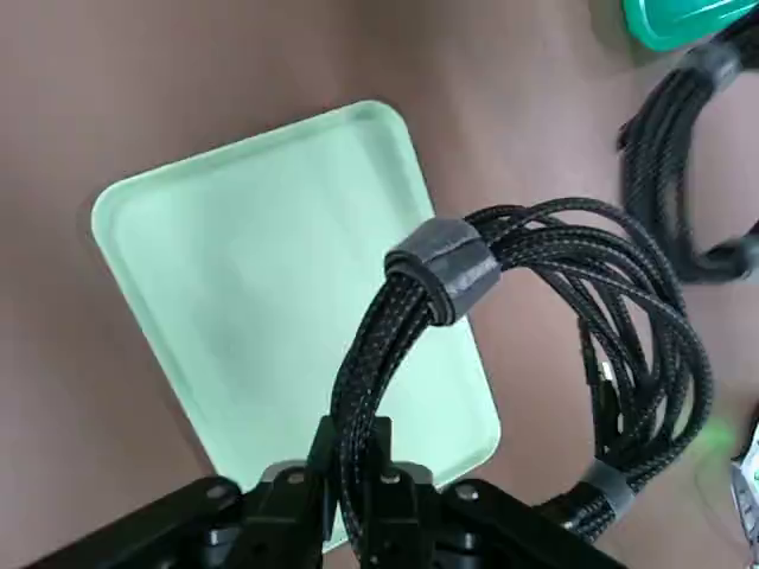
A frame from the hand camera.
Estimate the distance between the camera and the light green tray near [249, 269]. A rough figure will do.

0.39 meters

